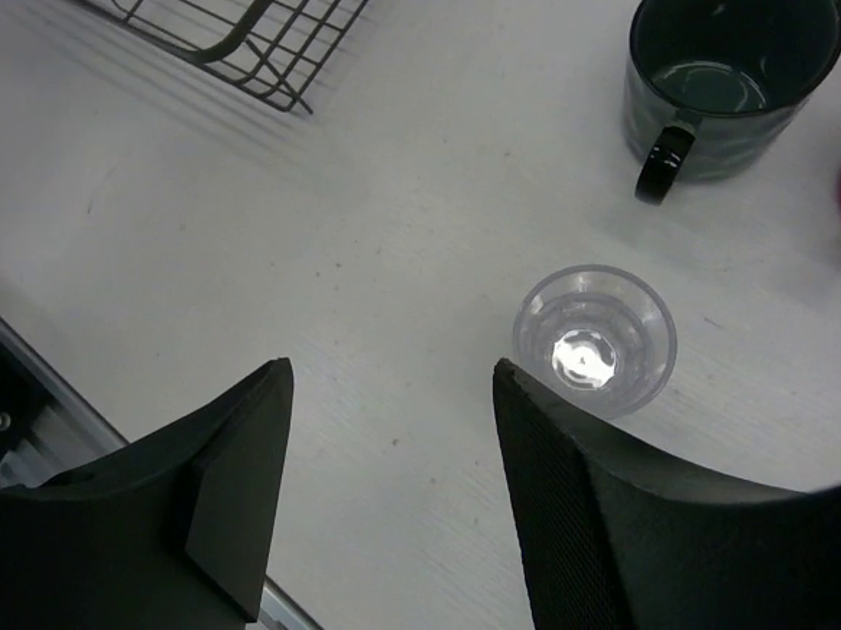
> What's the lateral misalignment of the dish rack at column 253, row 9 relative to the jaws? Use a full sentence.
Centering the tool tip on the dish rack at column 253, row 9 calls for a sideways translation of 7.8 cm left.
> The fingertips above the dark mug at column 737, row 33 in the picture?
No.
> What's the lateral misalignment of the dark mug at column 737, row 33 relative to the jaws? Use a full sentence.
Centering the tool tip on the dark mug at column 737, row 33 calls for a sideways translation of 18.7 cm right.
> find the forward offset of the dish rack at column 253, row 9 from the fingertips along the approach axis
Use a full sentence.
Projected onto the approach axis, the distance from the fingertips to the dish rack at column 253, row 9 comes to 24.2 cm.
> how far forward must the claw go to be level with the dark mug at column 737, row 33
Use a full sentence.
Along where the gripper points, the separation between its tips and the dark mug at column 737, row 33 is 22.0 cm.
